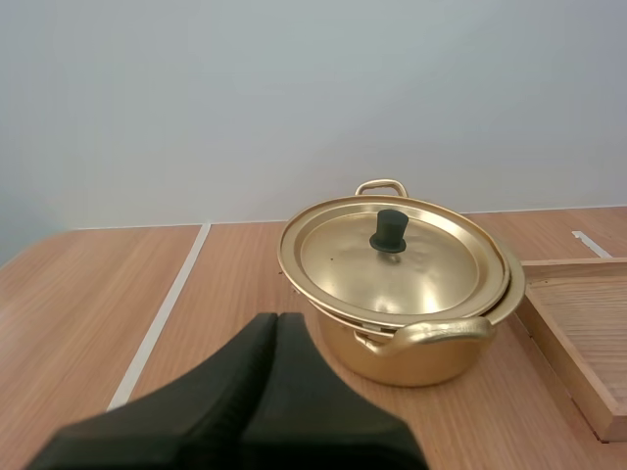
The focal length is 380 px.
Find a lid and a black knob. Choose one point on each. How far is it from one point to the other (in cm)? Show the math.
Lid: at (382, 259), depth ≈ 27.5 cm
Black knob: at (388, 240), depth ≈ 27.8 cm
Gap in the image plane ≈ 1.5 cm
Depth gap = 27.8 − 27.5 = 0.3 cm
Distance = √(gap in the image plane² + depth gap²) = √(1.5² + 0.3²) = 1.5 cm
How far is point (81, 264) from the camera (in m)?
0.431
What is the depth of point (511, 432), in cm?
23.8
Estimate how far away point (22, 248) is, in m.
0.523
